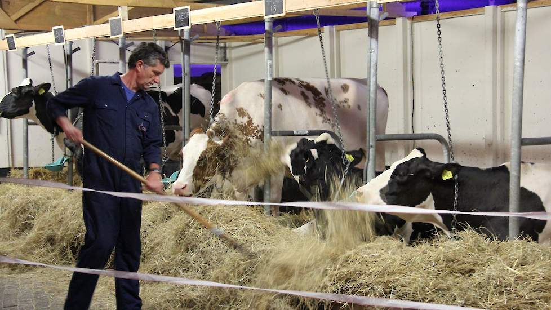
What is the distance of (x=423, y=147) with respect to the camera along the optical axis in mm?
7734

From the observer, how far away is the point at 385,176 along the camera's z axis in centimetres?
451

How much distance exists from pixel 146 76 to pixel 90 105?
377 millimetres

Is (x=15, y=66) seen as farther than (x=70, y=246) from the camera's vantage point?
Yes

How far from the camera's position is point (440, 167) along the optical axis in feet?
14.2

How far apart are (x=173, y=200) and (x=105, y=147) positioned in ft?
2.21

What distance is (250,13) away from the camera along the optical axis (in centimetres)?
527

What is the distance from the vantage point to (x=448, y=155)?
5.09m

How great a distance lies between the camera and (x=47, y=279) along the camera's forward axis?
5.06 meters

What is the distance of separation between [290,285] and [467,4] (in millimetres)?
5523

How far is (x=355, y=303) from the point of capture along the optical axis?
3184mm

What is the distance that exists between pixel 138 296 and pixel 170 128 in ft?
13.3

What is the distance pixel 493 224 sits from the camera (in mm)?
4266

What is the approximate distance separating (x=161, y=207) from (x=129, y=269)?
1725 mm

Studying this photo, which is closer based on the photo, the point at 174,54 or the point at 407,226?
the point at 407,226

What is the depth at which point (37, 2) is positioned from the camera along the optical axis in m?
9.60

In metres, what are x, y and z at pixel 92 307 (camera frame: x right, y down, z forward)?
(-1.29, 1.07, 4.22)

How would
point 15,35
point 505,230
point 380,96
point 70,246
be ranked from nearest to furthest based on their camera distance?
point 505,230 → point 70,246 → point 380,96 → point 15,35

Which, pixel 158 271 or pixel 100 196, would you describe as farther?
pixel 158 271

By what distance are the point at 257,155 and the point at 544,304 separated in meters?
3.47

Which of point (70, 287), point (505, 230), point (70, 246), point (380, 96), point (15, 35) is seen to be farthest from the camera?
point (15, 35)

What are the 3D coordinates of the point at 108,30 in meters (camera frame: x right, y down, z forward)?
(-1.96, -1.46, 7.01)

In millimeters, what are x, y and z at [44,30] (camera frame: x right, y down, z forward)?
(-3964, -2139, 10250)
